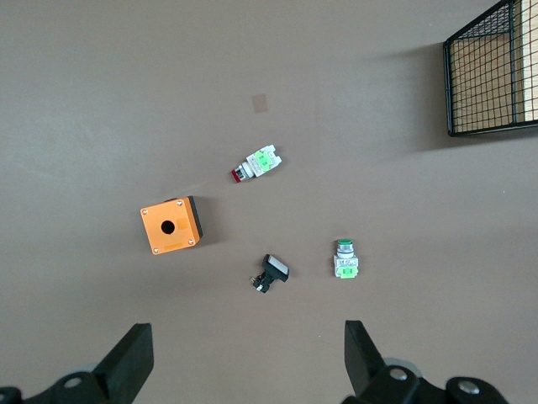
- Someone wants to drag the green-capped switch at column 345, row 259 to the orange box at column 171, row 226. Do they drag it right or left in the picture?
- left
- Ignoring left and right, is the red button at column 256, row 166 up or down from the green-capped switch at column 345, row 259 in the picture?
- up
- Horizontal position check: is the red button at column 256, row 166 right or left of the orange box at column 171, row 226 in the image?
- right
